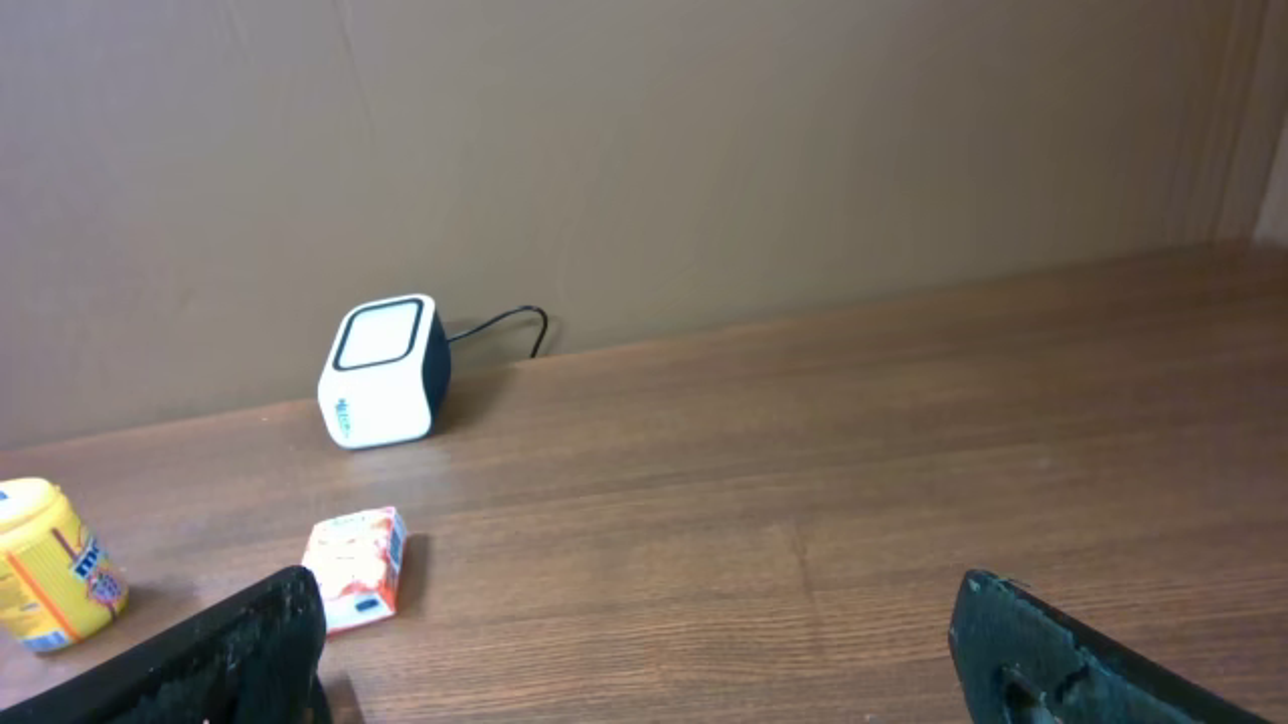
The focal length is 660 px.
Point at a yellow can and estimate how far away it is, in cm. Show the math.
Pixel: (65, 592)
Edge pixels: (63, 495), (63, 646)
Apparent span = 646 - 495 = 151 px
Physical span ≈ 8.9 cm
Depth = focal length · physical span / apparent span = 660 · 8.9 / 151 = 38.9 cm
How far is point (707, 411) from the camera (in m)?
0.50
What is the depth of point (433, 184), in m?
0.59
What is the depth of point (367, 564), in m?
0.36
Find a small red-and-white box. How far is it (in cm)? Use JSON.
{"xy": [355, 541], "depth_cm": 37.9}
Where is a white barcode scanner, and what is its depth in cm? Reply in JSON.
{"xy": [387, 373], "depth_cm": 52.4}
